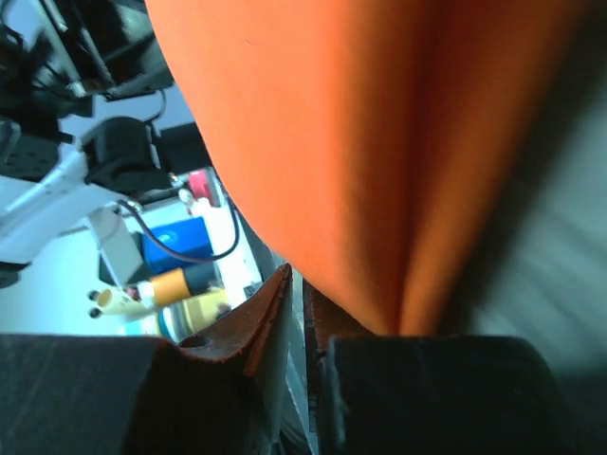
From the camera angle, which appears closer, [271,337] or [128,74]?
[271,337]

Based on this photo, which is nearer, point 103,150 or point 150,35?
point 150,35

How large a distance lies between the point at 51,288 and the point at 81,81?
397.3cm

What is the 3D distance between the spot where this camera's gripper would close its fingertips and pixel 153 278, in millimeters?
3493

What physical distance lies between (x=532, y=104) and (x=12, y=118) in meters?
0.409

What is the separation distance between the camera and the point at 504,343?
34mm

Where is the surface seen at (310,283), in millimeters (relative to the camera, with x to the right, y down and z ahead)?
(0, 18, 115)

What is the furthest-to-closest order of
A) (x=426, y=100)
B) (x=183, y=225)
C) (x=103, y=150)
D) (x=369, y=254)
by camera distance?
(x=183, y=225)
(x=103, y=150)
(x=369, y=254)
(x=426, y=100)

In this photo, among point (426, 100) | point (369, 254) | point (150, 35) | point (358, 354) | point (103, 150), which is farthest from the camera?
point (103, 150)

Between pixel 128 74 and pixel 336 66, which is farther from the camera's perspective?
pixel 128 74

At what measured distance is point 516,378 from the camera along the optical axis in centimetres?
3.2

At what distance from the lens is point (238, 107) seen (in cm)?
11.5

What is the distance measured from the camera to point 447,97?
0.061m

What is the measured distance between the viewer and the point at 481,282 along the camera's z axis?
3.18 inches

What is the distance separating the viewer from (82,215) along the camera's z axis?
0.476m

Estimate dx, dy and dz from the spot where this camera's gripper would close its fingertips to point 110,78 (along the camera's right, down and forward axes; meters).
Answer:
(-0.142, -0.126, 0.121)

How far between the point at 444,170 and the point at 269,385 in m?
0.049

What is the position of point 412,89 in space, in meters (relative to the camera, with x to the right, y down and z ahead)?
(0.017, -0.023, 0.063)

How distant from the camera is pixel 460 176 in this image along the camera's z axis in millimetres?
67

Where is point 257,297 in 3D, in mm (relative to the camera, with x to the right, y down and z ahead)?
(-15, 20, 105)

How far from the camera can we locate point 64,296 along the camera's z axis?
3.435 meters

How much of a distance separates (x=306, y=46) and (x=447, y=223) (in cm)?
4.4

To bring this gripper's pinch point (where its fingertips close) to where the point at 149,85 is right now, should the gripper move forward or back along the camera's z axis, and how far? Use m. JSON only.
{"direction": "forward", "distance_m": 0.140}

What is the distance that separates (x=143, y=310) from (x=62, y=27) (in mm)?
3456

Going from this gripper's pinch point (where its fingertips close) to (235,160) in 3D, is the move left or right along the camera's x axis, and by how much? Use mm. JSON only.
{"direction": "left", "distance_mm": 22}

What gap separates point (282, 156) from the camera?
104 millimetres

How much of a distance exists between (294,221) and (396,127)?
0.176 feet
